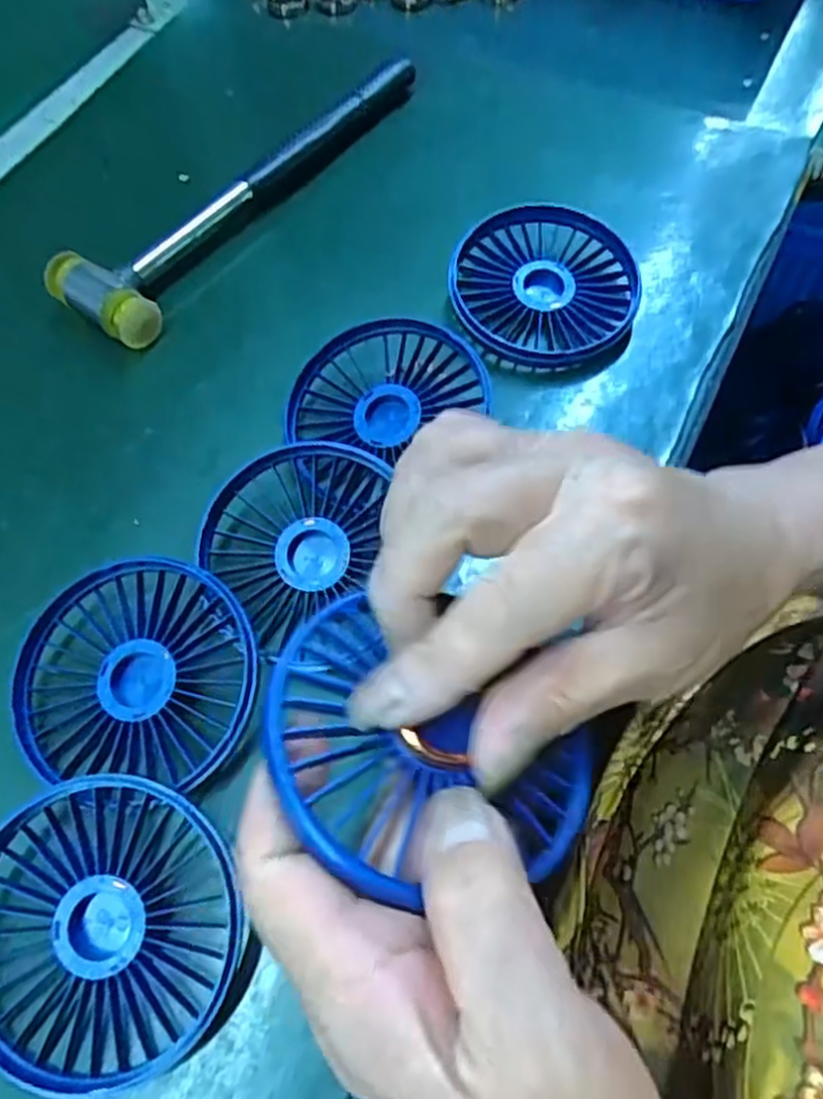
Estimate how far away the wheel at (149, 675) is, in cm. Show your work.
Endpoints: (12, 677), (257, 677)
True size ≈ 8.9 cm
Size in the image = 257 - 12 = 245 px
Focal length ≈ 760 px
Depth = focal length × true size / size in the image = 760 × 8.9 / 245 = 27.6 cm
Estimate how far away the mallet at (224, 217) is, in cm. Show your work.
Endpoints: (46, 289), (414, 79)
True size ≈ 22.4 cm
Size in the image = √((414 - 46)² + (289 - 79)²) = 424 px
Depth = focal length × true size / size in the image = 760 × 22.4 / 424 = 40.2 cm
